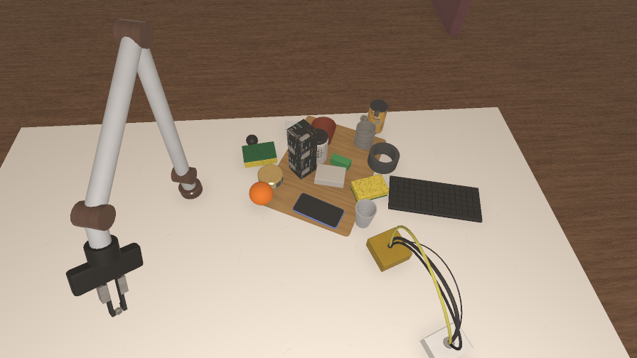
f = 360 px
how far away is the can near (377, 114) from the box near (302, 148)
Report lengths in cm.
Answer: 34
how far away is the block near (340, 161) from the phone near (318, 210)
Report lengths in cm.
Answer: 20
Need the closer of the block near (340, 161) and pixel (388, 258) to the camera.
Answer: pixel (388, 258)
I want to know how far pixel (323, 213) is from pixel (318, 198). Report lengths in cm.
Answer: 6
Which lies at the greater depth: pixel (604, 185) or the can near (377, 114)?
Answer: pixel (604, 185)
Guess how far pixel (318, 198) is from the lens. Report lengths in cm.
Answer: 118
